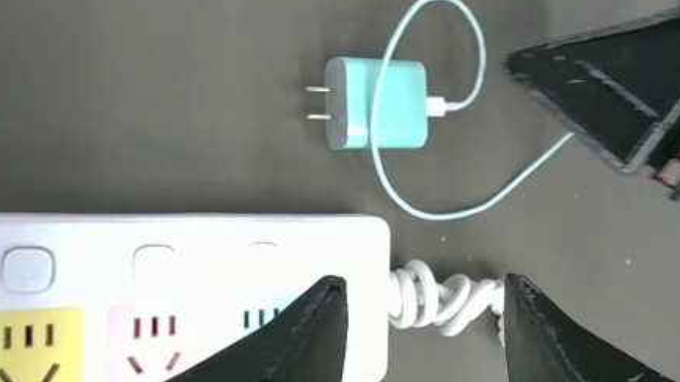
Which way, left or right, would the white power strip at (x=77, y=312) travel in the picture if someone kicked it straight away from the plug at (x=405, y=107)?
left

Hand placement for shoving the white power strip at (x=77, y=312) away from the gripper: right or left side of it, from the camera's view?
right

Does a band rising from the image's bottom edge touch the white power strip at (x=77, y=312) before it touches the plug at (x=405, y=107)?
yes

